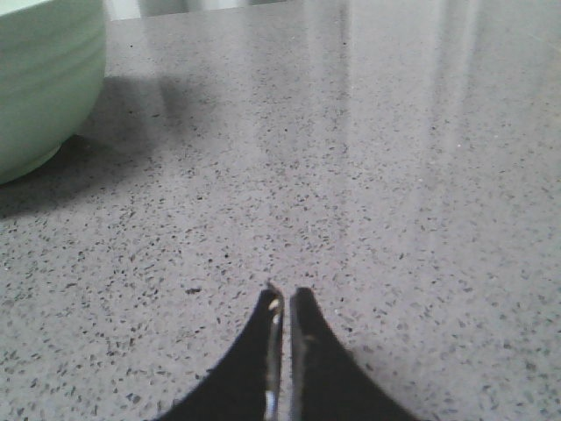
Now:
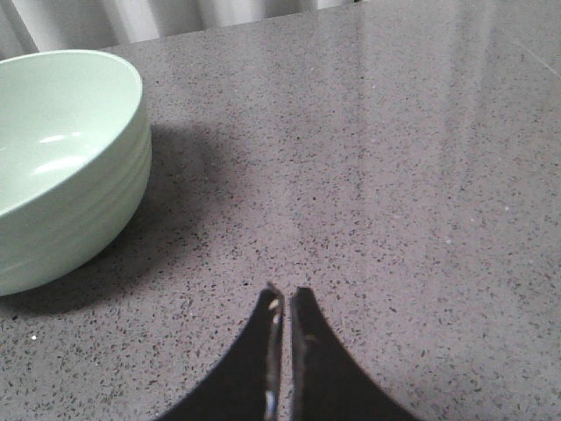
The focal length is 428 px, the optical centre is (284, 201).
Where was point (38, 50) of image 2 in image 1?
hidden
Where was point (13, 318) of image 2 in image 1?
out of view
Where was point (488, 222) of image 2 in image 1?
[476, 147]
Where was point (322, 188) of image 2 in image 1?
[295, 122]
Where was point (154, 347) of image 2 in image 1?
[80, 253]
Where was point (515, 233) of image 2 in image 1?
[507, 156]
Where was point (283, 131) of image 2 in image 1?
[258, 80]
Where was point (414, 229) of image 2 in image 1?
[394, 153]
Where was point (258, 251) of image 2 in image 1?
[218, 171]
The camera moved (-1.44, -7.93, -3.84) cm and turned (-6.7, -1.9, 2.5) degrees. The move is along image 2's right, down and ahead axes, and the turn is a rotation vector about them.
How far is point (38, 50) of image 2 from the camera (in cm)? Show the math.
Match in image 1: hidden, so can't triangulate
Estimated depth ~ 58.1 cm
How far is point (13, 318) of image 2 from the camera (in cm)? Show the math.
Match in image 1: out of view, so can't triangulate
Estimated depth ~ 27.4 cm
